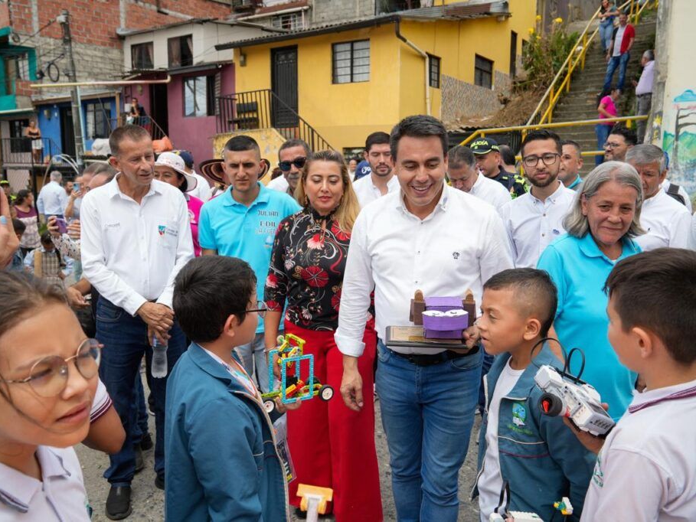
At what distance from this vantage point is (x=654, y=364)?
156 centimetres

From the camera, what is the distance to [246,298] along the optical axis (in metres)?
2.03

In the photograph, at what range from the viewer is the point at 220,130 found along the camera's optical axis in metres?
19.6

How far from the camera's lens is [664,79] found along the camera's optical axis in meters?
7.06

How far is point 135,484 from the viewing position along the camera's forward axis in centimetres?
358

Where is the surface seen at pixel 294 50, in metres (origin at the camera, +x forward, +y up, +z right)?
(17.60, 7.12, -1.82)

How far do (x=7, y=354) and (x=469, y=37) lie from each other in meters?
19.1

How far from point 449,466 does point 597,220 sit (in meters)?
1.40

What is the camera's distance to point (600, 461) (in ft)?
5.08

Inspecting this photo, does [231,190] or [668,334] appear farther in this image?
[231,190]

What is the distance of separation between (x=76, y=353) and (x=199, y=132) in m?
20.6

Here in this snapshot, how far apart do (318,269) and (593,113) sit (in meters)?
12.8

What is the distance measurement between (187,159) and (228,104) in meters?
14.5

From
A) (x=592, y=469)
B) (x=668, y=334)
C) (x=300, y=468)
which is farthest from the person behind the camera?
(x=300, y=468)

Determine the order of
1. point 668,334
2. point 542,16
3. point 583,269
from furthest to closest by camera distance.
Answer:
point 542,16, point 583,269, point 668,334

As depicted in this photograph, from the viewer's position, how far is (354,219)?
10.8ft

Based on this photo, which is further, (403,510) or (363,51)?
(363,51)

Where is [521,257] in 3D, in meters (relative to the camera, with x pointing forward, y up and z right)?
(4.16, 0.03, 1.38)

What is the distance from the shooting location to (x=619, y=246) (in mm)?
2619

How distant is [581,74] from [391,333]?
50.7ft

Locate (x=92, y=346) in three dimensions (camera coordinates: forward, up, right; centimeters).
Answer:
(125, -21, -62)

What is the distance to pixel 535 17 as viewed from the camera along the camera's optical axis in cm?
2134
